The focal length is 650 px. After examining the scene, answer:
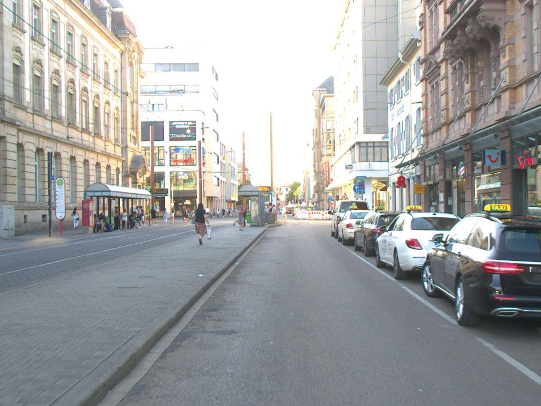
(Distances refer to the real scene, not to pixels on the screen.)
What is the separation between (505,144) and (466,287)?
1344 centimetres

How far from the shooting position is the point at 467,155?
2545 cm

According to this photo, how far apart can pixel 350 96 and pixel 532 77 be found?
5567cm

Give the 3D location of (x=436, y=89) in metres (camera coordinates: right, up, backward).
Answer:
(8.25, 5.38, -31.80)

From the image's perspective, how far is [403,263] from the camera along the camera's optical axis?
13.9 metres

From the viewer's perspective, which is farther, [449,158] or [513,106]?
[449,158]

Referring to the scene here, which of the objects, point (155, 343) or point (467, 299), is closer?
point (155, 343)

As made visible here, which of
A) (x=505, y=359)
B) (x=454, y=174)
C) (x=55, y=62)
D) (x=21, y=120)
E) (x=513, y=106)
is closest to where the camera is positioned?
(x=505, y=359)

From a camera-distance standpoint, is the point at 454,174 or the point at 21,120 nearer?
the point at 454,174

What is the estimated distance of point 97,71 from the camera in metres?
58.8

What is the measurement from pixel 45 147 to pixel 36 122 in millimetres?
2136

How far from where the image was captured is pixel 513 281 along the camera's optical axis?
7719 mm

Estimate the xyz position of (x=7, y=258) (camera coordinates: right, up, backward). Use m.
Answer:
(-8.52, -1.72, -21.37)

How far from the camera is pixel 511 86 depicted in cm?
2049

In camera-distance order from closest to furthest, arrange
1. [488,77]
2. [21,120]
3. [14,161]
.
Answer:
[488,77]
[14,161]
[21,120]

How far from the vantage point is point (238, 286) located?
1294 centimetres

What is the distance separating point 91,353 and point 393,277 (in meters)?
9.35

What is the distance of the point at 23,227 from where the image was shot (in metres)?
39.0

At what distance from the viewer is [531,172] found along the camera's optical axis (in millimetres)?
19081

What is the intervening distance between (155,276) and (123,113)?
182ft

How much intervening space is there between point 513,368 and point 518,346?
110 cm

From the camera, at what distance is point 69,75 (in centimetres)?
5089

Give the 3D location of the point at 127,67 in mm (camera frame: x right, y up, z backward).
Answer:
(-14528, 13173, -66815)
